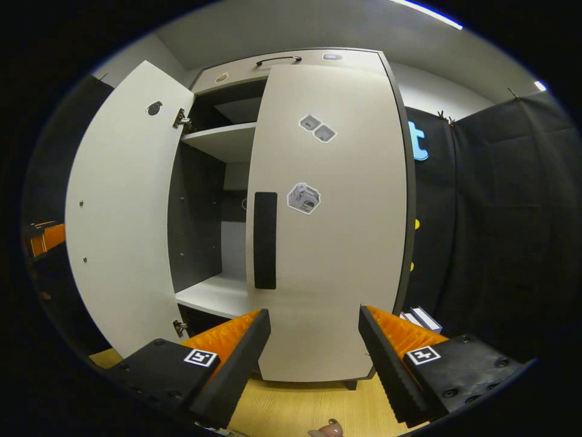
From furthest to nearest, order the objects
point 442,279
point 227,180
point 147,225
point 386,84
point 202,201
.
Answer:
point 442,279 → point 227,180 → point 202,201 → point 147,225 → point 386,84

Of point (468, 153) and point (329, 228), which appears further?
point (468, 153)

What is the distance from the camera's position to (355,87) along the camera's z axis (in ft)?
0.83

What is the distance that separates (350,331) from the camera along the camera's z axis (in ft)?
0.84

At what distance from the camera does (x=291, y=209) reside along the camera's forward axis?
257 mm

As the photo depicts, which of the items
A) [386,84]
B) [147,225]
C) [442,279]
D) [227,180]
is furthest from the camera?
[442,279]

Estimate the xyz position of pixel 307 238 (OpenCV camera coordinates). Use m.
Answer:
(0.021, 0.031, 0.256)

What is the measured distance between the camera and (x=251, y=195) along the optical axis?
0.26 meters

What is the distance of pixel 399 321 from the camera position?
0.10 m

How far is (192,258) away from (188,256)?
0.055 feet

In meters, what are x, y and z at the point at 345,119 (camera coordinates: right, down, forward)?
(0.080, -0.174, 0.254)

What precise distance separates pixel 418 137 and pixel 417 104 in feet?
1.27

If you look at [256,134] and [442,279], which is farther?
[442,279]

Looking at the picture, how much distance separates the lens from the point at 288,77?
268 mm

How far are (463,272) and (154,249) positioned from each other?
1.25 meters

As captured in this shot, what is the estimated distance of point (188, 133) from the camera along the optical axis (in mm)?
413

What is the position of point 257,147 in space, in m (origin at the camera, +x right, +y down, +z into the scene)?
(-0.050, -0.117, 0.263)

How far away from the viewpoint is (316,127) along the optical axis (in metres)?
0.26

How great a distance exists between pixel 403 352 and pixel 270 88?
40.7 centimetres

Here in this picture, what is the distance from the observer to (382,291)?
9.90 inches

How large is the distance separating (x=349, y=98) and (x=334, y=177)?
0.17m

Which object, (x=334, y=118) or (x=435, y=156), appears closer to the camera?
(x=334, y=118)

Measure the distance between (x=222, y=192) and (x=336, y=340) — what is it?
588 mm
